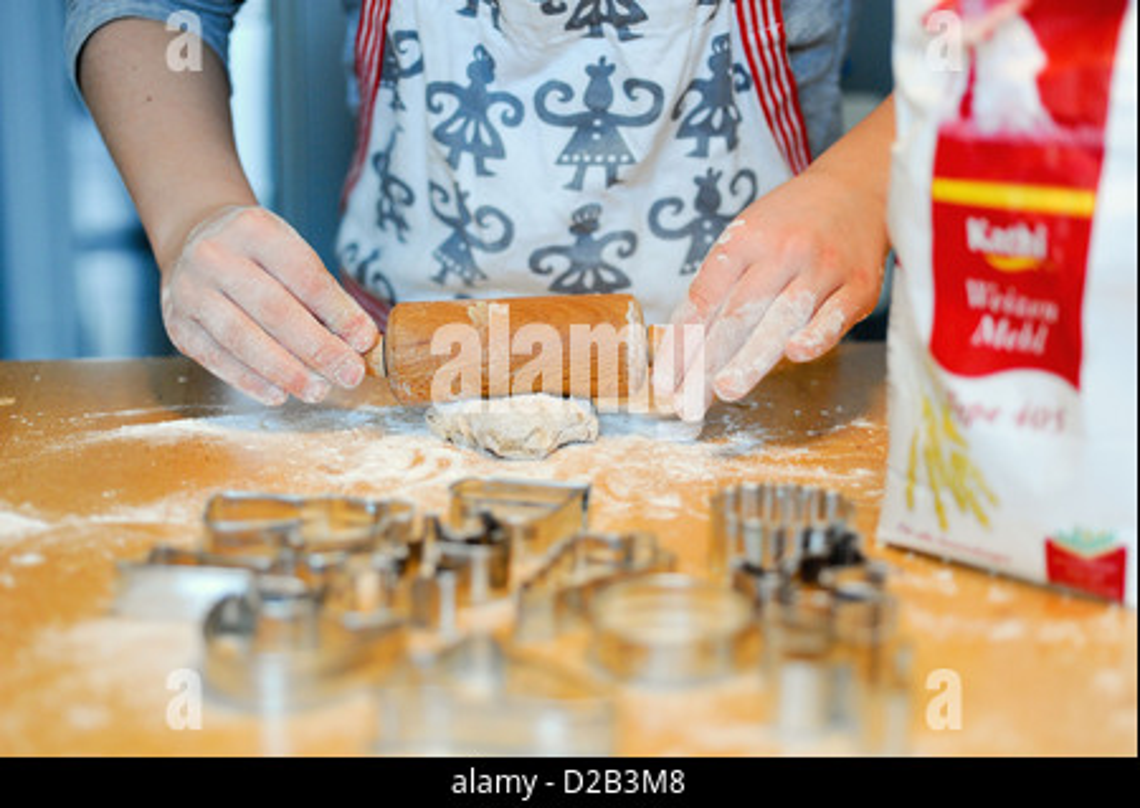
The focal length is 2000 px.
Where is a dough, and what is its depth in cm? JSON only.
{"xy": [515, 424], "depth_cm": 102.6}
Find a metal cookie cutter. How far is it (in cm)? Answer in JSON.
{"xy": [310, 530], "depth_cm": 88.6}
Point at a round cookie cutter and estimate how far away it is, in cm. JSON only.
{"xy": [672, 629], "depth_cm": 79.5}
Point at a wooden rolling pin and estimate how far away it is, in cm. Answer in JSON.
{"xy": [515, 348], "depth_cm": 103.9}
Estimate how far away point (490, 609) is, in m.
0.826
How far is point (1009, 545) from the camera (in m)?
0.833
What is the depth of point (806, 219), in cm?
104.8
